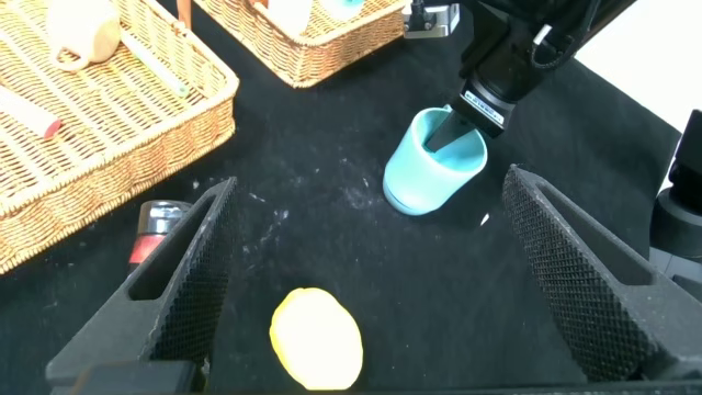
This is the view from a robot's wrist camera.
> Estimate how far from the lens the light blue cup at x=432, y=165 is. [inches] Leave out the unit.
12.5
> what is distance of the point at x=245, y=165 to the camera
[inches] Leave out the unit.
14.6
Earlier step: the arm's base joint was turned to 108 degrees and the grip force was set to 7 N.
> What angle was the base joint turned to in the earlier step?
108 degrees
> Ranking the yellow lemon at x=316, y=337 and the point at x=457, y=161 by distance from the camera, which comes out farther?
point at x=457, y=161
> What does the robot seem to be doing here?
Gripping or moving a cup
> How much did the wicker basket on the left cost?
I can't tell its price from a photo.
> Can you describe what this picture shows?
A robot arm reaches into a light blue cup on a black surface, with a yellow object, wicker baskets and two dark textured gripper fingers also in view.
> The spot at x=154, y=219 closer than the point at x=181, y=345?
no
